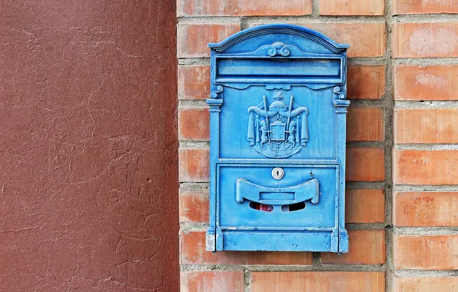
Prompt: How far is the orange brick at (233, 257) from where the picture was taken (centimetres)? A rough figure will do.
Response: Roughly 136 cm

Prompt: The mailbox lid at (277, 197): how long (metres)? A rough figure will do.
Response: Roughly 0.22 m

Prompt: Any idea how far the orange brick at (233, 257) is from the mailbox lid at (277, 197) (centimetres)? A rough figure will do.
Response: Roughly 16 cm

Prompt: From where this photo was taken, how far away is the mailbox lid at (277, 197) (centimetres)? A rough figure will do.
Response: Roughly 128 cm

